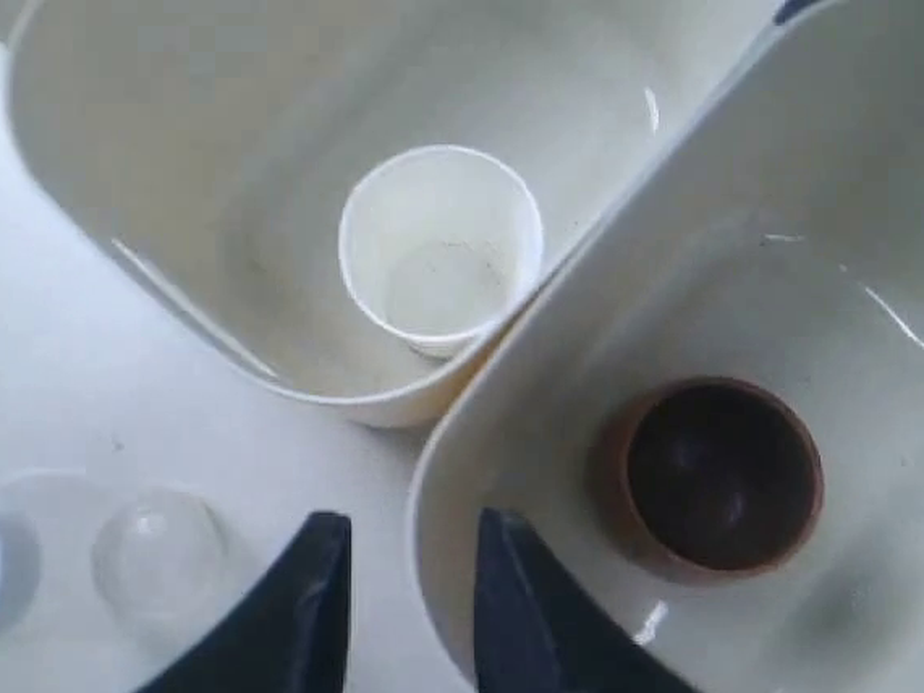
Prompt: If I put my fingers on the right side of the white paper cup at (x=442, y=248), from the camera's view, are they between the white paper cup at (x=442, y=248) and the brown wooden cup at (x=716, y=478)?
Response: yes

Prompt: Looking at a see-through print of this image from the printed side, is the white paper cup at (x=442, y=248) to the right or left of the brown wooden cup at (x=716, y=478)?
Response: left

Prompt: If you read the image row by row starting at the top edge, which of the brown wooden cup at (x=716, y=478) or the white paper cup at (x=442, y=248) comes up first?
Response: the white paper cup

